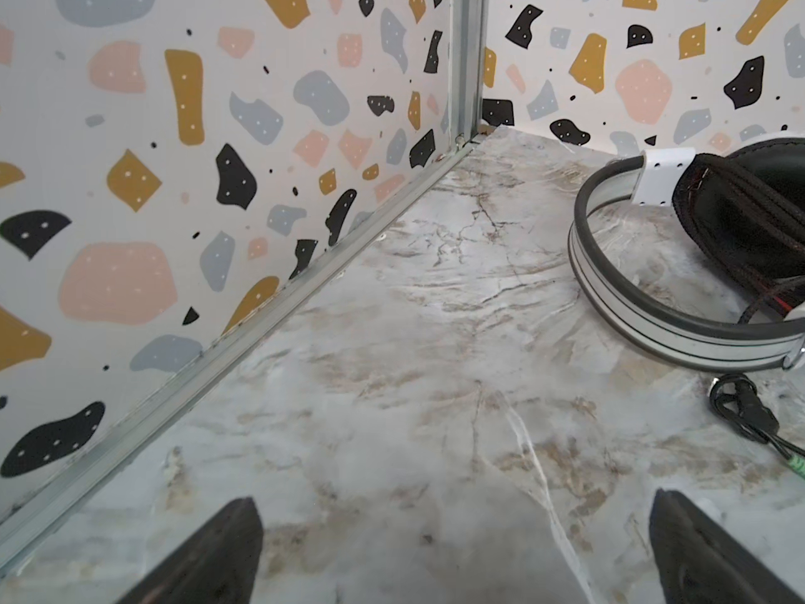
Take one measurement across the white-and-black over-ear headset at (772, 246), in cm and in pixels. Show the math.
Physical span ≈ 13.9 cm
Edges: (760, 138), (787, 367)
Span in the image = √((787 − 760)² + (367 − 138)²) = 231 px
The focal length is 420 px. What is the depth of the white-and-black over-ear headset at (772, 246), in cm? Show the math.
Distance from the camera = focal length × physical span ÷ span in the image = 420 × 13.9 ÷ 231 = 25.3 cm
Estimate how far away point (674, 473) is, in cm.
20.8
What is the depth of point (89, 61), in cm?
20.8
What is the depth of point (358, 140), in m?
0.399
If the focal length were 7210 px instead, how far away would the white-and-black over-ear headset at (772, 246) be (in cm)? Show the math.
Distance from the camera = focal length × physical span ÷ span in the image = 7210 × 13.9 ÷ 231 = 433.8 cm
